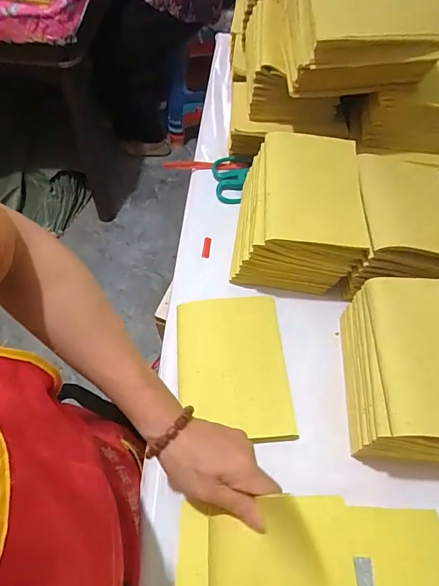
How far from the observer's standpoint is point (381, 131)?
54.4 cm

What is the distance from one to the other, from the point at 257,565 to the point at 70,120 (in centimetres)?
161.4

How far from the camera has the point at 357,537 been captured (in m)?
0.359

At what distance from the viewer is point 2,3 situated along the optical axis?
1067 millimetres

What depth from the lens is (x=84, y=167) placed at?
5.814 ft

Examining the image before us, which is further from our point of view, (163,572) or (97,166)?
(97,166)

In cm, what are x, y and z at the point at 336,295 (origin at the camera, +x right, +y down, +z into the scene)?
(14.6, 0.4, 51.0)

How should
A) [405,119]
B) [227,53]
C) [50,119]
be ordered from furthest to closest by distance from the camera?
[50,119], [227,53], [405,119]

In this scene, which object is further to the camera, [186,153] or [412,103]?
[186,153]

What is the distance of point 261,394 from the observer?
42.0 cm

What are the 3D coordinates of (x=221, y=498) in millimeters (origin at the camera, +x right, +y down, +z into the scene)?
(1, 161, 321)

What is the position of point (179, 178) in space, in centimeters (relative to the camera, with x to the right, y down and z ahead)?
(-19.1, -55.2, 197.1)

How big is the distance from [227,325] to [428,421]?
218 millimetres

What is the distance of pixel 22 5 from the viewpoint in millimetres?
1067

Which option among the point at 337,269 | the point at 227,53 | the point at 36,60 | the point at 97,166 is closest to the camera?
the point at 337,269

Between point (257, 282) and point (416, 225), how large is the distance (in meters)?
0.239

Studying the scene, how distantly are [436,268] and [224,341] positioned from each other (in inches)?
9.52

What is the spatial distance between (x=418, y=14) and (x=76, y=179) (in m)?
1.589

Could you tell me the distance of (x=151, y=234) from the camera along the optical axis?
178.0cm

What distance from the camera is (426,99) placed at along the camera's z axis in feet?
1.657

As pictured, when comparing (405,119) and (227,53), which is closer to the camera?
(405,119)

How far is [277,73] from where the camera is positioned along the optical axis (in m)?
0.520

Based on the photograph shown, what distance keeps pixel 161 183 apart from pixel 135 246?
1.281ft
